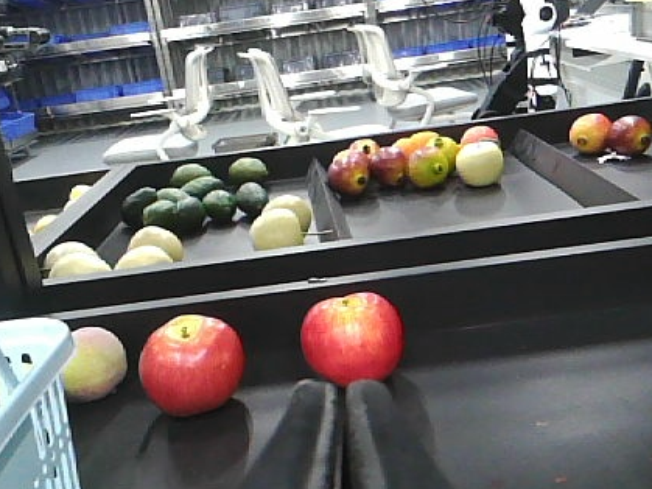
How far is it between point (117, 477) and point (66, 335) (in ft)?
0.515

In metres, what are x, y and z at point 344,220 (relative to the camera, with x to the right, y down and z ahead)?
(0.030, -0.038, 1.243)

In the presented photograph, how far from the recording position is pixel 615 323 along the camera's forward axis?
802 millimetres

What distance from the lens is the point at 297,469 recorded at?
0.290ft

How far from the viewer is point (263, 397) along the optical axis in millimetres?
757

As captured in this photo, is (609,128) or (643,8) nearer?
(609,128)

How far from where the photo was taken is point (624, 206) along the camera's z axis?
92.2 centimetres

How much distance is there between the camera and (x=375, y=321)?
0.720 metres

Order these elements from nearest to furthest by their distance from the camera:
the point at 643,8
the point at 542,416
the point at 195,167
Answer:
the point at 542,416
the point at 195,167
the point at 643,8

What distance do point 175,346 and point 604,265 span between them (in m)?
0.455

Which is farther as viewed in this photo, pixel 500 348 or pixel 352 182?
pixel 352 182

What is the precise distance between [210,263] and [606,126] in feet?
2.835

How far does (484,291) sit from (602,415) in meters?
0.218

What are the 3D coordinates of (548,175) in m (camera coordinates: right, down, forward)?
(0.393, -0.122, 1.355)

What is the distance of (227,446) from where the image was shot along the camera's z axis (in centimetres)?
68.3

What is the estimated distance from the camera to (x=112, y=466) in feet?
2.220

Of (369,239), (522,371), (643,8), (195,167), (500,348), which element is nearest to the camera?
(522,371)

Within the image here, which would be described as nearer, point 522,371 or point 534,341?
point 522,371

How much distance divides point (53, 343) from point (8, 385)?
10.2 cm

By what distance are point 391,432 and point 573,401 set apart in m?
0.619

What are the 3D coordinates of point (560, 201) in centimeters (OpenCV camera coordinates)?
(37.2, -6.7, 121.4)

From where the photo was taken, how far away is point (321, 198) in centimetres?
130.6

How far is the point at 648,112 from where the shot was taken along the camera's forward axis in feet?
5.134
